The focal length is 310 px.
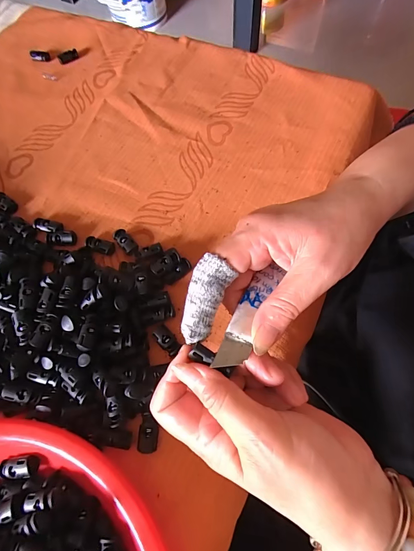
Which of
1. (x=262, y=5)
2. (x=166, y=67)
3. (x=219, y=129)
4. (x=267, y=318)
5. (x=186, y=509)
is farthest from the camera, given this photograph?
(x=262, y=5)

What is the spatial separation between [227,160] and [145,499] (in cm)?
30.7

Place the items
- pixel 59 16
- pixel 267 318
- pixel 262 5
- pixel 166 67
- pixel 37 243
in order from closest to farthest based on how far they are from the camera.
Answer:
pixel 267 318
pixel 37 243
pixel 166 67
pixel 59 16
pixel 262 5

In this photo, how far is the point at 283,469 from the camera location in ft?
0.466

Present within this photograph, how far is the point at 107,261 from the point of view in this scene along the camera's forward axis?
292mm

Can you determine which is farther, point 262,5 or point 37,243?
point 262,5

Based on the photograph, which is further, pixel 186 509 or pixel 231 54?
pixel 231 54

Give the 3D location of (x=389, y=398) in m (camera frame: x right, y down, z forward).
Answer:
(0.158, 0.107, 0.266)

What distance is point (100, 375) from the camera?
0.731 feet

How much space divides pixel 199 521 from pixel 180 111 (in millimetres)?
396

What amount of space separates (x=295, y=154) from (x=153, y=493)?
330mm

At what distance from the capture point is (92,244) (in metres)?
0.290

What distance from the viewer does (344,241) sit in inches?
6.72

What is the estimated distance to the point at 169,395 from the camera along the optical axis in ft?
0.584

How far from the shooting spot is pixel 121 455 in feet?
0.719

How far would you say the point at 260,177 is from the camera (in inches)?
12.56

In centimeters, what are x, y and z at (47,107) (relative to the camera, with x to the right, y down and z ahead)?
(-19.6, -20.7, 37.8)

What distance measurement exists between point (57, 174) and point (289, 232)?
281mm

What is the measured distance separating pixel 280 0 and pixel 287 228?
5.289 feet

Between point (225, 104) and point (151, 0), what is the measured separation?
1120 millimetres

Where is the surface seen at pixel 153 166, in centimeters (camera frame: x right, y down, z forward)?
(-5.8, -11.8, 33.5)

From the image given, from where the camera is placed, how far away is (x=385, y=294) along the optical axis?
293mm

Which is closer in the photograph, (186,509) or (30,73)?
(186,509)
